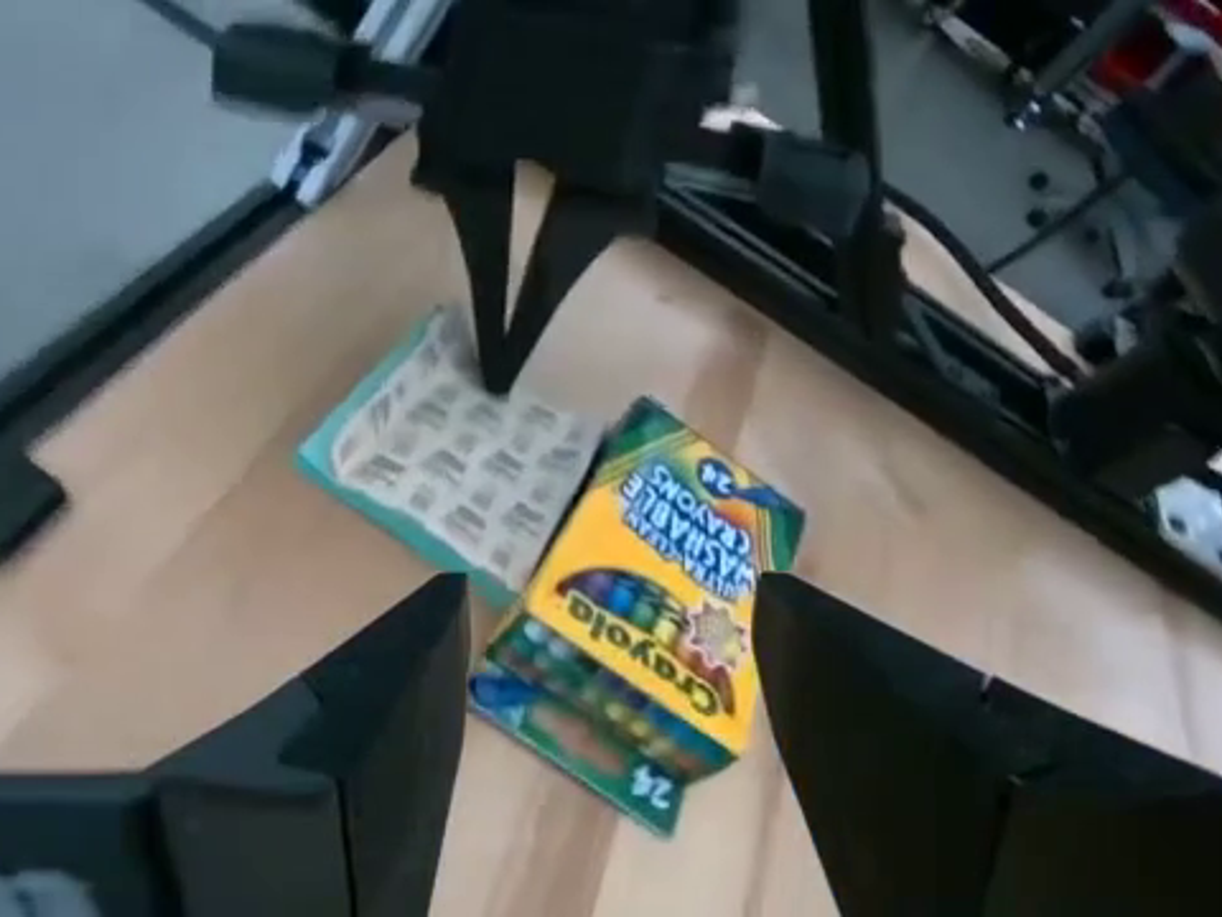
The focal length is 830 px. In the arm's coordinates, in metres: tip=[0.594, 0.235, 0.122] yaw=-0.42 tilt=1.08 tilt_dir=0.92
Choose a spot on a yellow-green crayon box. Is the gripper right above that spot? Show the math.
Yellow-green crayon box: pixel (614, 678)
Where the gripper would land: (376, 830)
Error right in the image ≈ 0.052 m
Error up in the image ≈ 0.038 m
Image right, in the arm's axes = (cos(yaw), sin(yaw)) = (cos(-0.42), sin(-0.42)) = (0.913, -0.408)
Image up, in the arm's axes = (-sin(yaw), cos(yaw)) = (0.408, 0.913)
Move = error right × image right + error up × image up = 0.052 × (0.913, -0.408) + 0.038 × (0.408, 0.913) = (0.063, 0.013) m
Goal = tip + move = (0.594, 0.235) + (0.063, 0.013) = (0.657, 0.248) m
Length of the move = √(0.063² + 0.013²) = 0.064 m
Lined up (within 0.02 m)? 0.064 ≥ 0.02, so no
